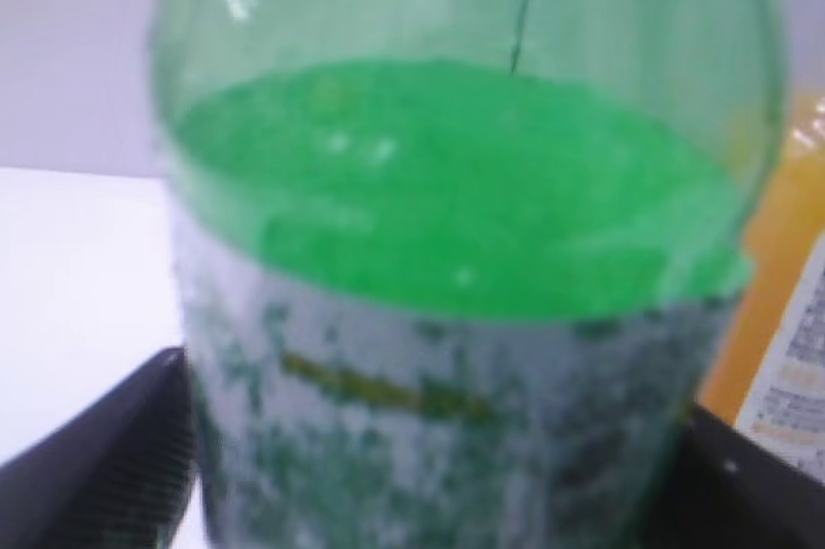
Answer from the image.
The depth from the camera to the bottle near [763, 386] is 0.152 metres.
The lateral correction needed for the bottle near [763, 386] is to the right.
